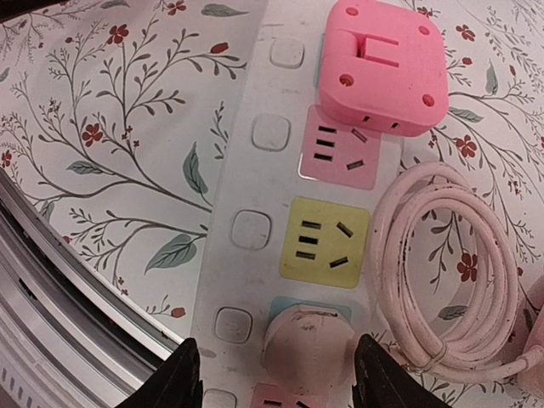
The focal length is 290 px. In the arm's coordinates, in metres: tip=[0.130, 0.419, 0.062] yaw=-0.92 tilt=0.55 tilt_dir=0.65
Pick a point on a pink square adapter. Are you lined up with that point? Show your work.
Pink square adapter: at (384, 78)
Where the gripper would land: (276, 349)
Offset right in the image ≈ 0.046 m
Offset up in the image ≈ 0.103 m
Image right, in the arm's axes = (cos(yaw), sin(yaw)) = (cos(-0.92), sin(-0.92)) = (0.606, -0.796)
Image up, in the arm's axes = (-sin(yaw), cos(yaw)) = (0.796, 0.606)
Move = offset right × image right + offset up × image up = 0.046 × (0.606, -0.796) + 0.103 × (0.796, 0.606) = (0.110, 0.026) m
Target = tip + move = (0.130, 0.419) + (0.110, 0.026) = (0.240, 0.445) m
Distance to move = √(0.110² + 0.026²) = 0.113 m
Lined up (within 0.02 m)? 0.113 ≥ 0.02, so no
